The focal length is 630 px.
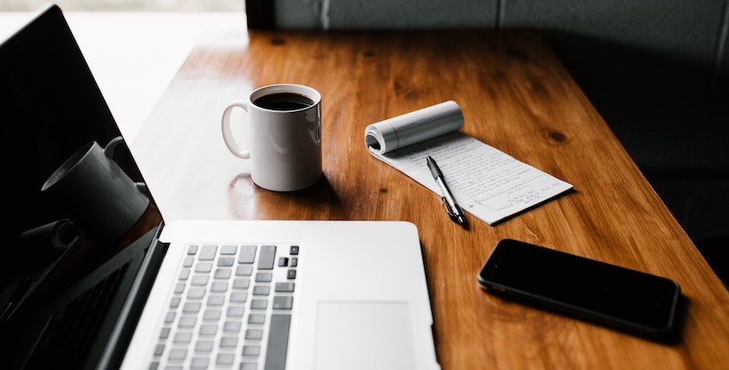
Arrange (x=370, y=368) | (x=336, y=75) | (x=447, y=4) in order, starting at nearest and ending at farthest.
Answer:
(x=370, y=368)
(x=336, y=75)
(x=447, y=4)

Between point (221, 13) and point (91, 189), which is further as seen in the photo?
point (221, 13)

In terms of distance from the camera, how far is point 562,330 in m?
0.60

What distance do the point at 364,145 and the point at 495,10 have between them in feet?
2.34

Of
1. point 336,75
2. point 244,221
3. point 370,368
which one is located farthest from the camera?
point 336,75

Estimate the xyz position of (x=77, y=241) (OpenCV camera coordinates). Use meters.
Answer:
(-0.26, 0.05, 0.58)

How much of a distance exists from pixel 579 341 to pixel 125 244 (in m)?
0.46

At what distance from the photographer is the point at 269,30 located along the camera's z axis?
4.82 feet

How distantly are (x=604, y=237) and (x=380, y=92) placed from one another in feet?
1.72

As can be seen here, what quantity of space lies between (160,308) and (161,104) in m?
0.54

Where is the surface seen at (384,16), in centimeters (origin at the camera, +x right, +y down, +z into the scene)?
(5, -40, 150)

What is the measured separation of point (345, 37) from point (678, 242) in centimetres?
89

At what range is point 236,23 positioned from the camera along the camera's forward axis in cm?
171

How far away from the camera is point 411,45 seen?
1377 millimetres

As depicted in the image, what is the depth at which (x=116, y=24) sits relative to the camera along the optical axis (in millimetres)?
1887

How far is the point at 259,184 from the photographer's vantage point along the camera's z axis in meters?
0.84

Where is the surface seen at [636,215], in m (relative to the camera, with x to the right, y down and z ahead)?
(0.34, 0.04, 0.78)

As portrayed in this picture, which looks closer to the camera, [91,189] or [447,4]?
[91,189]

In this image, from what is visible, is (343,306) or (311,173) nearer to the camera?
(343,306)

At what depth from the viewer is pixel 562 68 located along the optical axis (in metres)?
1.26

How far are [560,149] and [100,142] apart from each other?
2.09 feet

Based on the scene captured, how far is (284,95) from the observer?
2.72 feet

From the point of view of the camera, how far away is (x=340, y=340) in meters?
0.58
